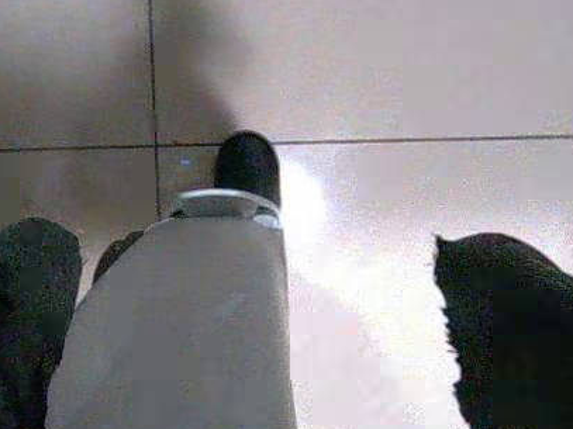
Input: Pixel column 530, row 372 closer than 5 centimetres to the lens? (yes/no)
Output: no
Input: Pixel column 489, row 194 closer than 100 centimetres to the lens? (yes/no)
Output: yes
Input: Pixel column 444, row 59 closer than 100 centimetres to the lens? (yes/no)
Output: yes
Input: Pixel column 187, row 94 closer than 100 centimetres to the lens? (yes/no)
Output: yes
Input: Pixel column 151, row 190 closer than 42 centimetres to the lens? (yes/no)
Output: no
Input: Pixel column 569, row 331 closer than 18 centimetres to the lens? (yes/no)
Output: yes
